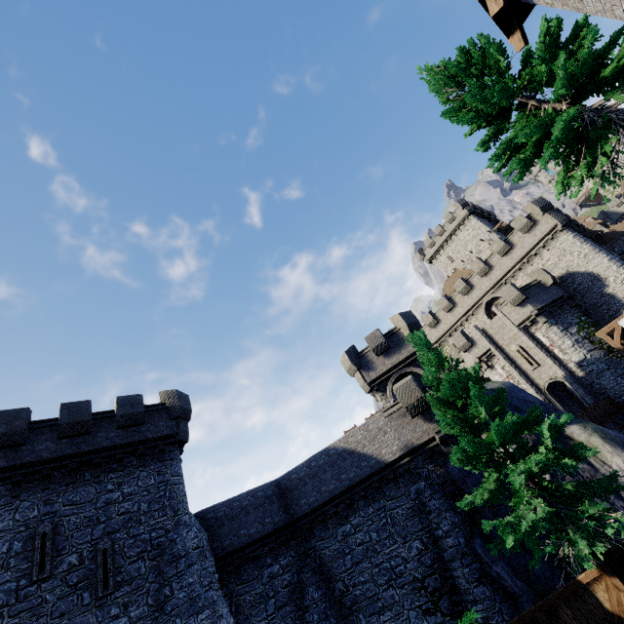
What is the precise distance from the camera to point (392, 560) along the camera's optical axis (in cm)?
1623

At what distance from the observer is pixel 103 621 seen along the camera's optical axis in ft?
41.2

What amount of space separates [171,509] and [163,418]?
16.0 feet

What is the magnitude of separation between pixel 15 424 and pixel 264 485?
13490 mm

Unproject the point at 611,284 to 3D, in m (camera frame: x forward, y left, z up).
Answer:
(28.00, -26.91, 2.49)

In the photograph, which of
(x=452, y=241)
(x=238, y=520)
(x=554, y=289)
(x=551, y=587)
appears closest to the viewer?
(x=551, y=587)

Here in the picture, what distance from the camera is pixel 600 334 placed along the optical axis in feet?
80.1

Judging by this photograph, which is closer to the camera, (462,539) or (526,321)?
(462,539)

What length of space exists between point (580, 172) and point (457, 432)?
10087mm

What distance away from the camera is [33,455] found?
14836 millimetres

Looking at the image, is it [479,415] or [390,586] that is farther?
[390,586]

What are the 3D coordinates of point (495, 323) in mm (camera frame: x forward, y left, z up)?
(31922, -18804, -1147)

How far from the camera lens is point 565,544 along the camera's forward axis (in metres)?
10.2

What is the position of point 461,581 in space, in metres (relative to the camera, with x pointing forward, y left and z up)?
(13.83, -6.63, -11.95)

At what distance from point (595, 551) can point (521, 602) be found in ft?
22.5

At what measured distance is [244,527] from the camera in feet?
59.6

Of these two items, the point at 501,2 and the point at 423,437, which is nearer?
the point at 501,2

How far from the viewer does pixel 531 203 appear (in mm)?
32250

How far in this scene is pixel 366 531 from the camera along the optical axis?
17.3 metres

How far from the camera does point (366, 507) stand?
57.6 ft

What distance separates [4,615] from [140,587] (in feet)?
14.8

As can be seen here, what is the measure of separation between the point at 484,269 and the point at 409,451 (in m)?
26.9

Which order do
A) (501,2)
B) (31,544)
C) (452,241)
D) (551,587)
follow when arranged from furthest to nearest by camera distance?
(452,241)
(31,544)
(551,587)
(501,2)
